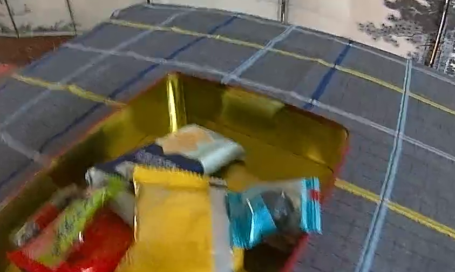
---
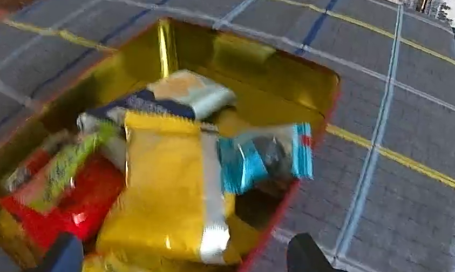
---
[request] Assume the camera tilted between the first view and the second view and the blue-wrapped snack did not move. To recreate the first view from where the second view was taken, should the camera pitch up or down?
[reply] Up.
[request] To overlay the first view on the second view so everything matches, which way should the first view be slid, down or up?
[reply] Up.
